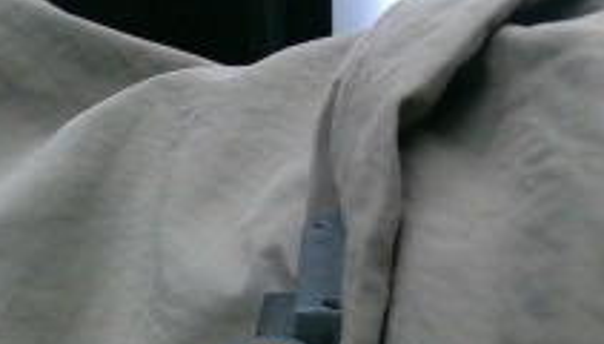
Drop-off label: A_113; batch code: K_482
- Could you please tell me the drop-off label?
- A_113
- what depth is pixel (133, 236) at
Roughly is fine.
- Pixel (133, 236) sits about 152 mm away.
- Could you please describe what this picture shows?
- It is a close-up of folded beige-grey fabric, with a dark grey, hard-looking piece partly tucked beside one of the folds.
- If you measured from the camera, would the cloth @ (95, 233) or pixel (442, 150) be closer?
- Pixel (442, 150) is the nearer one.
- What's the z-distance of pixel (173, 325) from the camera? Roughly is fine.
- 123 mm, roughly.
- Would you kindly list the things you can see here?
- Beige-grey fabric, dark grey hard-looking piece
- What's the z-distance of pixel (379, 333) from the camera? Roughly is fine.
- 70 mm, roughly.
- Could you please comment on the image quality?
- Soft, slightly blurry and low in detail
